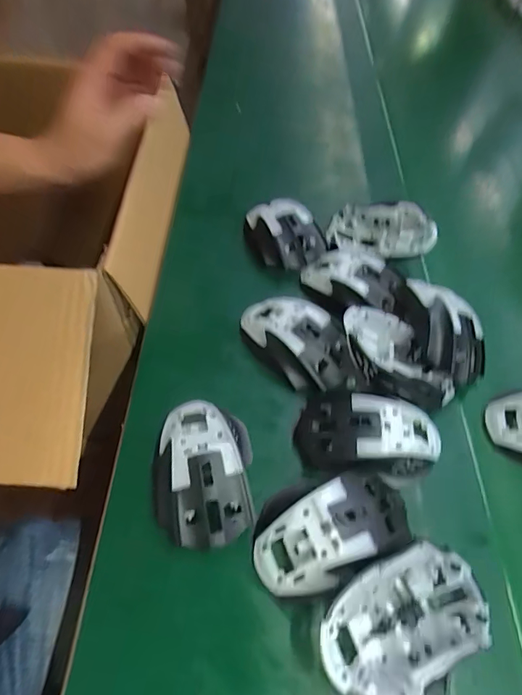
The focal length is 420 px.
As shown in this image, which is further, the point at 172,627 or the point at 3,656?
the point at 3,656

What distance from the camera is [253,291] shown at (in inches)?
18.75

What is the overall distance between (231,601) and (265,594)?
0.025 meters

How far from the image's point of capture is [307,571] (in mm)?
294

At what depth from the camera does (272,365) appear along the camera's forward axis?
1.299 feet

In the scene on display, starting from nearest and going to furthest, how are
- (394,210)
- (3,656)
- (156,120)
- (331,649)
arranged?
(331,649) → (3,656) → (156,120) → (394,210)

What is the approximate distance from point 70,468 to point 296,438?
18.5 centimetres

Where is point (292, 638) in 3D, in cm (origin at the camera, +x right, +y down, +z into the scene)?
(2.1, 19.8, 28.5)

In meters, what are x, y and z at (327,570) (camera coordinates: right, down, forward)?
(0.046, 0.155, 0.293)

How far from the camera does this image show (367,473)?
331 millimetres

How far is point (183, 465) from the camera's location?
0.315 meters

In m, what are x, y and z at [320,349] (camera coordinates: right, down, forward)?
(0.054, 0.002, 0.377)

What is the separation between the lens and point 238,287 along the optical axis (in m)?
0.487

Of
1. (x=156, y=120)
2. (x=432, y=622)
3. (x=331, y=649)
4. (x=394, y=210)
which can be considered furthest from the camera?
(x=394, y=210)

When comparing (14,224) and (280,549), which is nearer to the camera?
(280,549)

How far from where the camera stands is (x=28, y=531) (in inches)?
16.07

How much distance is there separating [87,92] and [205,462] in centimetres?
32.7

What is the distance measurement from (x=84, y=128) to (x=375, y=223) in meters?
0.308

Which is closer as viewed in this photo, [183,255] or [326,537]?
[326,537]

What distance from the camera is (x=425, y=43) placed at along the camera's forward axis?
1.607 meters

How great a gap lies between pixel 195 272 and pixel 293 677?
38.7cm

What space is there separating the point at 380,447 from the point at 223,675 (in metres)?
0.186

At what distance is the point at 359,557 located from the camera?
29.3cm
